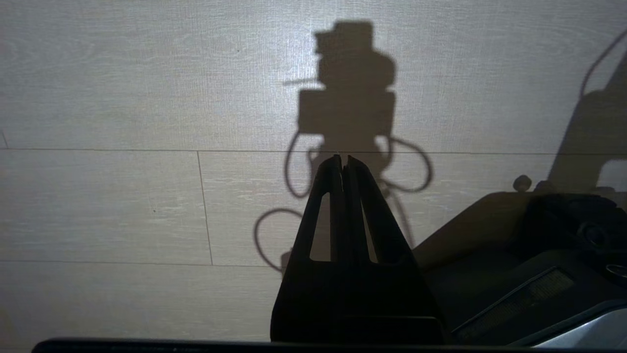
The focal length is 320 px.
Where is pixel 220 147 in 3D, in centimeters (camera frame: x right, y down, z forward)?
(-13.4, -4.7, 45.3)

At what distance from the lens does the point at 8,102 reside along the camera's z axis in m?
0.443

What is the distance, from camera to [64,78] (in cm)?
42.7

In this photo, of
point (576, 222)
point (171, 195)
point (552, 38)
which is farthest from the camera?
point (171, 195)

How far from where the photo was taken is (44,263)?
1.772 ft

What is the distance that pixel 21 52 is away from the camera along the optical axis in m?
0.418

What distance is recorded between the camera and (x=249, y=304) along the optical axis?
552 mm

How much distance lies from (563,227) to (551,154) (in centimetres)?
11.7

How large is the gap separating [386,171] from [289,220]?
6.49 inches

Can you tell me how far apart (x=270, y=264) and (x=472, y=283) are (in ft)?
0.980

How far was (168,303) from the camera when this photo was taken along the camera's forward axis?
559 millimetres

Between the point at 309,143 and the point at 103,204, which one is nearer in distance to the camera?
the point at 309,143

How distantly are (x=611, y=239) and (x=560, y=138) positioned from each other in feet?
0.568

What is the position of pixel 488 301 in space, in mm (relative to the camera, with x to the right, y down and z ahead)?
(176, 122, 318)

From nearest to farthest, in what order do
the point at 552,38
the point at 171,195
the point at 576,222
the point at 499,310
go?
the point at 499,310 < the point at 576,222 < the point at 552,38 < the point at 171,195

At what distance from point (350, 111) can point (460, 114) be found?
0.490 feet

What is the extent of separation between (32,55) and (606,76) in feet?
2.479

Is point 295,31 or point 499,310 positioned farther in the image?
point 295,31

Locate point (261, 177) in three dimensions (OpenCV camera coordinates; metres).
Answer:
(-0.078, -0.005, 0.467)

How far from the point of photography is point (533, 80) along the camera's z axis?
413mm

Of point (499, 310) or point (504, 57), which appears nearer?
point (499, 310)

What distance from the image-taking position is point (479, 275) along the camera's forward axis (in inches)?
17.01

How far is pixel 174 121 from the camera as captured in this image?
17.42 inches
